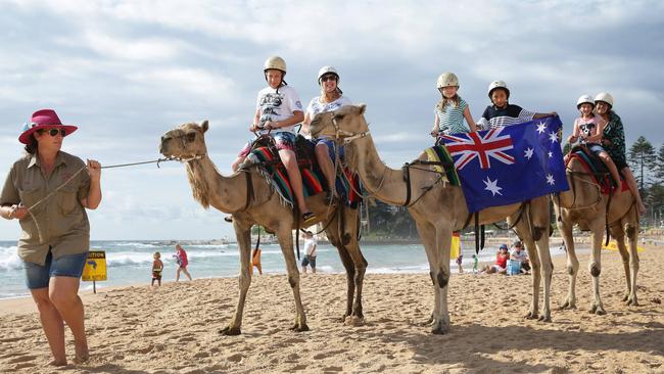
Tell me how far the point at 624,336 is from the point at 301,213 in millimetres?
4341

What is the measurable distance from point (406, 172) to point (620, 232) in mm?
6021

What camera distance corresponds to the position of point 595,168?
9219mm

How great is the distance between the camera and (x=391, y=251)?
2692 inches

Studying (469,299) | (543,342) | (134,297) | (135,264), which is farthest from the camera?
(135,264)

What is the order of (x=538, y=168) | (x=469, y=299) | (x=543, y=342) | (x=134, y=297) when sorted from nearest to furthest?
1. (x=543, y=342)
2. (x=538, y=168)
3. (x=469, y=299)
4. (x=134, y=297)

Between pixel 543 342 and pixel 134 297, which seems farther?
pixel 134 297

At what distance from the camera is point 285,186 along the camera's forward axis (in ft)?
25.6

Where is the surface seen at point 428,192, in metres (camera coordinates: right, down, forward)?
(1.24, 0.07, 7.51)

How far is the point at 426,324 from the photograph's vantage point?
8445 millimetres

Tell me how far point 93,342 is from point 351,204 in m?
4.12

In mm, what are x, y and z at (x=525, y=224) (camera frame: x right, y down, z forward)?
(2990, 576, 9008)

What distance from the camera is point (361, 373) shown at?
5.70 meters

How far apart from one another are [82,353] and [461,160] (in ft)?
16.6

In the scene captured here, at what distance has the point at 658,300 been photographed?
10469mm

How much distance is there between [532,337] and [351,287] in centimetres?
289

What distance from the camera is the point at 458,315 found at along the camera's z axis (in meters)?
9.45

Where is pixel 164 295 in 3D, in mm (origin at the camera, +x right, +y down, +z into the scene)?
(-4595, 2993, 16047)

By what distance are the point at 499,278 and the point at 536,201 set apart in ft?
31.3

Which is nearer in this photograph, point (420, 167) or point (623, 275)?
point (420, 167)

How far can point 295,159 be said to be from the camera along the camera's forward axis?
7.95 meters

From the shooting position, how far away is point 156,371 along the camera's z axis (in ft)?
19.6

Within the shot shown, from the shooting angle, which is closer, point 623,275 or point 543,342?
point 543,342
